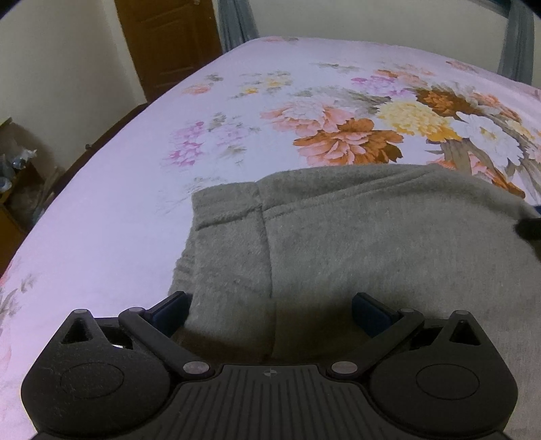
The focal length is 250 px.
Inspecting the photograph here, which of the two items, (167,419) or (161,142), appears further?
(161,142)

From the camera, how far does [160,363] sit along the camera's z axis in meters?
0.06

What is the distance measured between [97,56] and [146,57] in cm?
46.2

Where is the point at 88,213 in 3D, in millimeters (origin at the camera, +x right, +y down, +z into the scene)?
(-204, -24, 224)

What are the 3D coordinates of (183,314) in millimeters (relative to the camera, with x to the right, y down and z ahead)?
(-48, 42, 124)

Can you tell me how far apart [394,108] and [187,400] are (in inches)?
14.57

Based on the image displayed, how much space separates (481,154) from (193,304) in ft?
1.09

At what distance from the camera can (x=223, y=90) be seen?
38.0 centimetres

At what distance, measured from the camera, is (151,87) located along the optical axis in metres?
1.82

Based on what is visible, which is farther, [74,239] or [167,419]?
[74,239]

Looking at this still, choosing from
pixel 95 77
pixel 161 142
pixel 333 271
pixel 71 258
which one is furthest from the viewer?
pixel 95 77

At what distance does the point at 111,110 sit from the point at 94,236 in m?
2.24

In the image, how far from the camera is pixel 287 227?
15.0 cm

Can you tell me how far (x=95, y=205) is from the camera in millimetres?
231

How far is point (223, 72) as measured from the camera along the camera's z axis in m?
0.47

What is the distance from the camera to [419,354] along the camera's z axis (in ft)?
0.20

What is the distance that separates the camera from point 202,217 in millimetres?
155

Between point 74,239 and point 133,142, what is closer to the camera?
point 74,239

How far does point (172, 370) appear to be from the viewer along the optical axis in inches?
2.40

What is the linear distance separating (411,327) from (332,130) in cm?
23.3

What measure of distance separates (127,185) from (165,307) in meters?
0.19

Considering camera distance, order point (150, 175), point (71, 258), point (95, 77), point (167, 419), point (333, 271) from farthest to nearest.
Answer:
1. point (95, 77)
2. point (150, 175)
3. point (71, 258)
4. point (333, 271)
5. point (167, 419)

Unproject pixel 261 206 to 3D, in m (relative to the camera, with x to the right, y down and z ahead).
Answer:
(-0.007, -0.018, 0.157)
